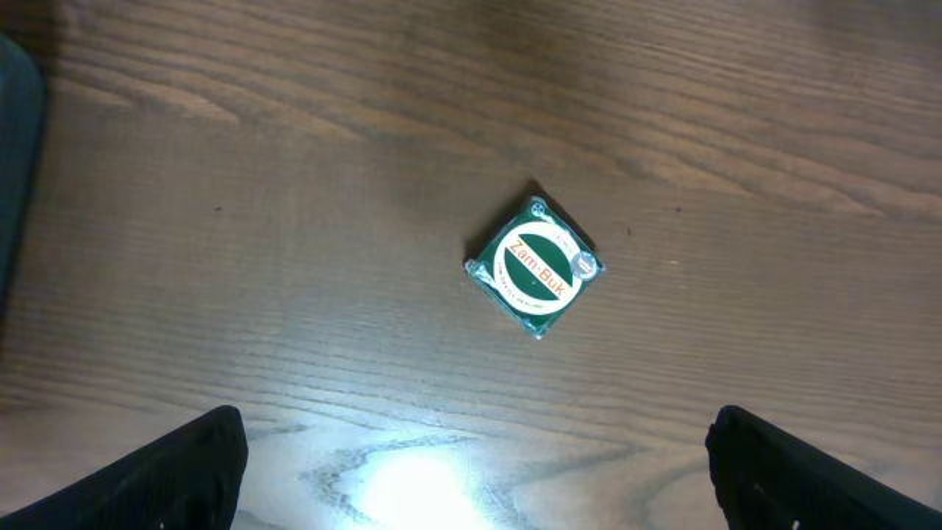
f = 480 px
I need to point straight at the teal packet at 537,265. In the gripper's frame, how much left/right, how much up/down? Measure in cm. 3.8 right and 5.5 down
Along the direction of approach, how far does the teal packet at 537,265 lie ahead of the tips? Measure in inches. 7.5
